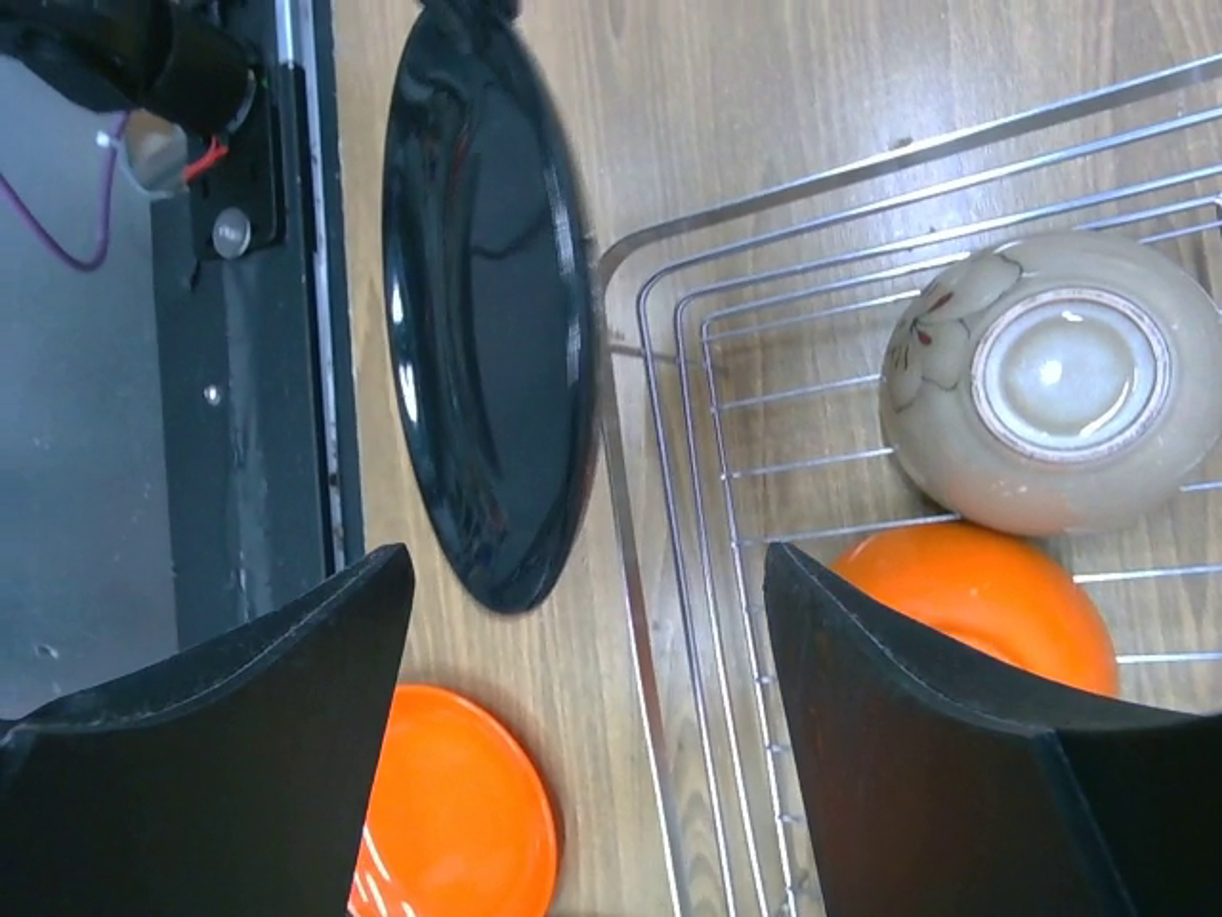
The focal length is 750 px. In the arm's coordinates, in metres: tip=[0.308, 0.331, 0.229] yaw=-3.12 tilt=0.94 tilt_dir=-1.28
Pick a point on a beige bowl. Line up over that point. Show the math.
Beige bowl: at (1051, 400)
Where the gripper would land: (764, 513)
Error right in the picture ≈ 0.104 m
Error up in the picture ≈ 0.039 m
Picture right, in the arm's axes = (cos(yaw), sin(yaw)) = (cos(-3.12), sin(-3.12)) = (-1.000, -0.022)
Picture up, in the arm's axes = (-sin(yaw), cos(yaw)) = (0.022, -1.000)
Move = error right × picture right + error up × picture up = 0.104 × (-1.000, -0.022) + 0.039 × (0.022, -1.000) = (-0.103, -0.041) m
New position = tip + move = (0.308, 0.331) + (-0.103, -0.041) = (0.205, 0.290) m
Length of the move = √((-0.103)² + (-0.041)²) = 0.111 m
Lined up before the move (within 0.02 m)? 0.111 ≥ 0.02, so no
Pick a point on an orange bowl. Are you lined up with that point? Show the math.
Orange bowl: at (978, 583)
Where the gripper would land: (764, 513)
Error right in the picture ≈ 0.085 m
Error up in the picture ≈ -0.021 m
Picture right, in the arm's axes = (cos(yaw), sin(yaw)) = (cos(-3.12), sin(-3.12)) = (-1.000, -0.022)
Picture up, in the arm's axes = (-sin(yaw), cos(yaw)) = (0.022, -1.000)
Move = error right × picture right + error up × picture up = 0.085 × (-1.000, -0.022) + (-0.021) × (0.022, -1.000) = (-0.085, 0.019) m
New position = tip + move = (0.308, 0.331) + (-0.085, 0.019) = (0.223, 0.350) m
Length of the move = √((-0.085)² + 0.019²) = 0.087 m
Lined up (within 0.02 m)? 0.087 ≥ 0.02, so no
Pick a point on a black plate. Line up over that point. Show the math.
Black plate: at (485, 249)
Where the gripper would land: (764, 513)
Error right in the picture ≈ -0.030 m
Error up in the picture ≈ 0.071 m
Picture right, in the arm's axes = (cos(yaw), sin(yaw)) = (cos(-3.12), sin(-3.12)) = (-1.000, -0.022)
Picture up, in the arm's axes = (-sin(yaw), cos(yaw)) = (0.022, -1.000)
Move = error right × picture right + error up × picture up = -0.030 × (-1.000, -0.022) + 0.071 × (0.022, -1.000) = (0.032, -0.070) m
New position = tip + move = (0.308, 0.331) + (0.032, -0.070) = (0.340, 0.261) m
Length of the move = √(0.032² + (-0.070)²) = 0.077 m
Lined up before the move (within 0.02 m)? 0.077 ≥ 0.02, so no
